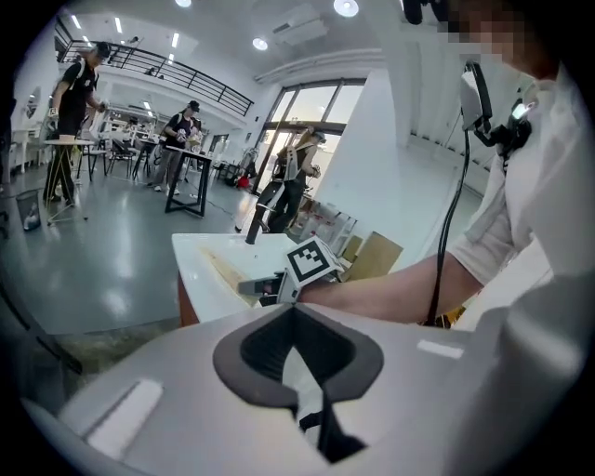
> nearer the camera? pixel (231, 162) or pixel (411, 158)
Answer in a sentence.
Pixel (411, 158) is in front.
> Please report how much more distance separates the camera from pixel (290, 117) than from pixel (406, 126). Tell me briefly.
209 centimeters, approximately.
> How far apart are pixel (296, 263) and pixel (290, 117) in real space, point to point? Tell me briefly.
Around 490 centimeters.
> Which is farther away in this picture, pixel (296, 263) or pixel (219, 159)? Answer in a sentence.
Pixel (219, 159) sits farther back.
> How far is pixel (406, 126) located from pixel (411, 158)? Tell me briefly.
Looks like 58 centimeters.
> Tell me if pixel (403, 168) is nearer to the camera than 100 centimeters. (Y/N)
N.
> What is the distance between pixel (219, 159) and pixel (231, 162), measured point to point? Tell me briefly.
Roughly 49 centimeters in a straight line.
